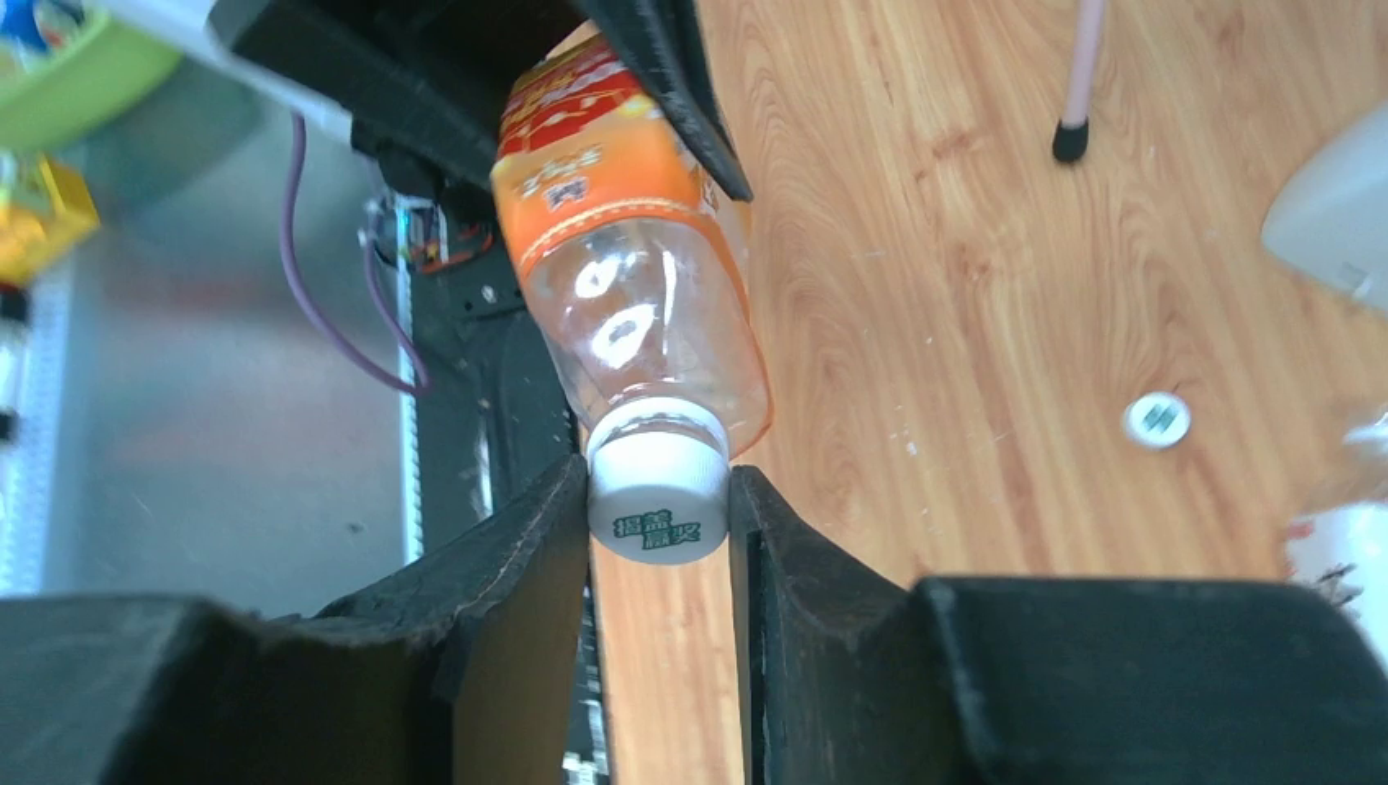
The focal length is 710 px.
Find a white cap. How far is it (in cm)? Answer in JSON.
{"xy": [657, 473], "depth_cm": 14.0}
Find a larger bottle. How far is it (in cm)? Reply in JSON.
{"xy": [619, 216], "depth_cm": 15.7}
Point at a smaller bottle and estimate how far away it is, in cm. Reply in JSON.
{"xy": [1338, 532], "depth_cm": 32.0}
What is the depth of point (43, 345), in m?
0.621
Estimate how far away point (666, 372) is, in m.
0.157
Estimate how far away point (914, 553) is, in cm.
41.3
